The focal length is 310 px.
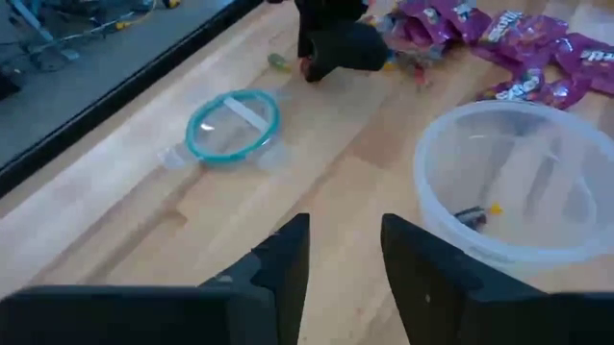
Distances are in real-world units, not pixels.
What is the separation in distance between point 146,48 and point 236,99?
199.2 centimetres

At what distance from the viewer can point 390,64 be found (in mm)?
362

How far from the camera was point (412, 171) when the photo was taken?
27.0 cm

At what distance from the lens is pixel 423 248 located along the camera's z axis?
0.247ft

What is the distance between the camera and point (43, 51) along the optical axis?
2.050 metres

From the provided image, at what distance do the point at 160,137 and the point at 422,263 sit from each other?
1.137 feet

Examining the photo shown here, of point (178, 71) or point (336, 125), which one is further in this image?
point (178, 71)

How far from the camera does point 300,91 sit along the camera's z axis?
0.361 metres

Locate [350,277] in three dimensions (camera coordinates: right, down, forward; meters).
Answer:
(0.032, 0.076, 0.225)

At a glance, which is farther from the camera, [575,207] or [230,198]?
[230,198]

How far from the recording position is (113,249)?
27.4cm

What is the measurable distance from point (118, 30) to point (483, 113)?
265.7 cm

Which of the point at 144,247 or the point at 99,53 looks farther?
the point at 99,53

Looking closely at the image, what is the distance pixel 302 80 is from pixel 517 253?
0.965 ft

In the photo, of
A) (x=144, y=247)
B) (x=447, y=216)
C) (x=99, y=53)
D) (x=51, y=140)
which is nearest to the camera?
(x=447, y=216)

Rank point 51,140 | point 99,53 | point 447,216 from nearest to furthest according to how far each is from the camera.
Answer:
1. point 447,216
2. point 51,140
3. point 99,53

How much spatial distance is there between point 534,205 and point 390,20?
277mm

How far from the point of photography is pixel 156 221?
284 mm

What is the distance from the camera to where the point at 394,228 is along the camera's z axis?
0.090 m

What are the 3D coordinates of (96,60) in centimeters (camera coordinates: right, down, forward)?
(-134.9, -72.2, 199.7)

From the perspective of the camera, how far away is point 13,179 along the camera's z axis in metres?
0.339

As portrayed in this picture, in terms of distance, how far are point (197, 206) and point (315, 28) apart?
20.7cm

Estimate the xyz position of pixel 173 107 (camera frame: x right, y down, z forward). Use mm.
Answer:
(-163, -80, 383)
